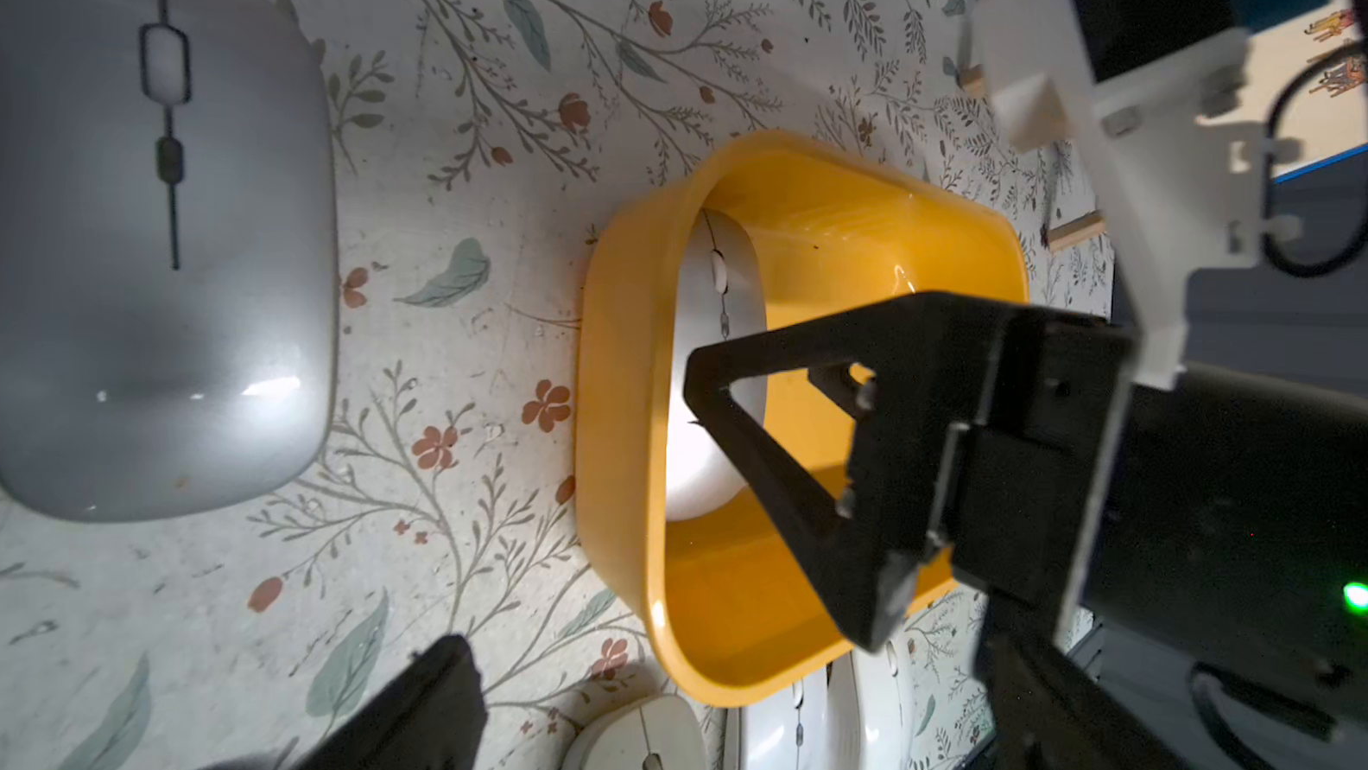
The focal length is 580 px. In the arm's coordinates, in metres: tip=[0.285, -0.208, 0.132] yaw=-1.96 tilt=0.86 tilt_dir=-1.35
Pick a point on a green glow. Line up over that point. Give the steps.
Green glow: at (1357, 595)
Spot straight below the gripper: (470, 504)
Gap right in the picture ≈ 0.070 m
Gap up in the picture ≈ 0.011 m, after correcting for the viewing angle (in raw pixels, the point is below the landing spot)
Picture right, in the arm's axes = (cos(yaw), sin(yaw)) = (cos(-1.96), sin(-1.96)) = (-0.379, -0.925)
Picture up, in the arm's axes = (-sin(yaw), cos(yaw)) = (0.925, -0.379)
Move = gap right · picture right + gap up · picture up = 0.070 · (-0.379, -0.925) + 0.011 · (0.925, -0.379) = (-0.016, -0.069) m
Target = tip + move = (0.285, -0.208) + (-0.016, -0.069) = (0.269, -0.277) m
Distance to move = √((-0.016)² + (-0.069)²) = 0.071 m
Lined up already (within 0.02 m)? 0.071 ≥ 0.02, so no
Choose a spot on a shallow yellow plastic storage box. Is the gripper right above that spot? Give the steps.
Shallow yellow plastic storage box: at (856, 234)
Spot straight below the gripper: (470, 504)
Gap right in the picture ≈ 0.178 m
Gap up in the picture ≈ 0.091 m
Picture right, in the arm's axes = (cos(yaw), sin(yaw)) = (cos(-1.96), sin(-1.96)) = (-0.379, -0.925)
Picture up, in the arm's axes = (-sin(yaw), cos(yaw)) = (0.925, -0.379)
Move = gap right · picture right + gap up · picture up = 0.178 · (-0.379, -0.925) + 0.091 · (0.925, -0.379) = (0.017, -0.199) m
Target = tip + move = (0.285, -0.208) + (0.017, -0.199) = (0.302, -0.407) m
Distance to move = √(0.017² + (-0.199)²) = 0.200 m
Lined up (within 0.02 m)? 0.200 ≥ 0.02, so no
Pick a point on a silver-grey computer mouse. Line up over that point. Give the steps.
Silver-grey computer mouse: at (136, 111)
Spot straight below the gripper: (470, 504)
Gap right in the picture ≈ -0.070 m
Gap up in the picture ≈ 0.091 m
Picture right, in the arm's axes = (cos(yaw), sin(yaw)) = (cos(-1.96), sin(-1.96)) = (-0.379, -0.925)
Picture up, in the arm's axes = (-sin(yaw), cos(yaw)) = (0.925, -0.379)
Move = gap right · picture right + gap up · picture up = -0.070 · (-0.379, -0.925) + 0.091 · (0.925, -0.379) = (0.111, 0.030) m
Target = tip + move = (0.285, -0.208) + (0.111, 0.030) = (0.396, -0.178) m
Distance to move = √(0.111² + 0.030²) = 0.115 m
Lined up already (within 0.02 m)? 0.115 ≥ 0.02, so no
